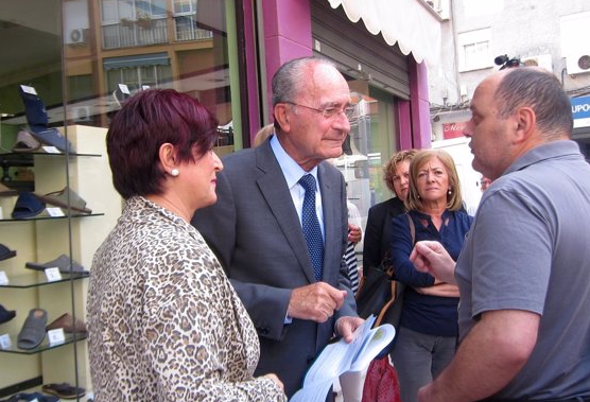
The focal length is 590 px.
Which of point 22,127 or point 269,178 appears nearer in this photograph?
point 269,178

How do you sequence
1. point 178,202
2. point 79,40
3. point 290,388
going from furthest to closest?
1. point 79,40
2. point 290,388
3. point 178,202

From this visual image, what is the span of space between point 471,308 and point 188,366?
82 cm

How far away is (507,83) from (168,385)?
1.24m

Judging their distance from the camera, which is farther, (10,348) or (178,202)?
(10,348)

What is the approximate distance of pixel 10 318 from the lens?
357 cm

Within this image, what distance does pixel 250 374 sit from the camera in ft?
4.80

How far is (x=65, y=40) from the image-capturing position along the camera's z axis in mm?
3793

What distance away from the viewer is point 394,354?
3451mm

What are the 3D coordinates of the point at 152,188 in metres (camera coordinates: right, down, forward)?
(-0.35, -0.03, 1.47)

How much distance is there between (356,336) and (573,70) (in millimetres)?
21062

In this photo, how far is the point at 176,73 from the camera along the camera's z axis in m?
4.41

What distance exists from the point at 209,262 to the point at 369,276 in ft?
6.96

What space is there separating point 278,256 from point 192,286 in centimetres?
83

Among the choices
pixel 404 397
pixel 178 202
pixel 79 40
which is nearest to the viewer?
pixel 178 202

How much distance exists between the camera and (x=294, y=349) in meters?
2.10

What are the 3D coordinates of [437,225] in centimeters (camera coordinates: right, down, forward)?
(86, 15, 354)

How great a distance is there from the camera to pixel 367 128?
7381 mm

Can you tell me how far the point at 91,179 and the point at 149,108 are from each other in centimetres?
229

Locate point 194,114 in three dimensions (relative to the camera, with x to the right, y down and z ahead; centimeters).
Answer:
(-26, -22, 151)

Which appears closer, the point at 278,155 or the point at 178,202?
the point at 178,202

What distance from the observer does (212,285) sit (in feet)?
4.35

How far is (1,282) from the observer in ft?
11.8
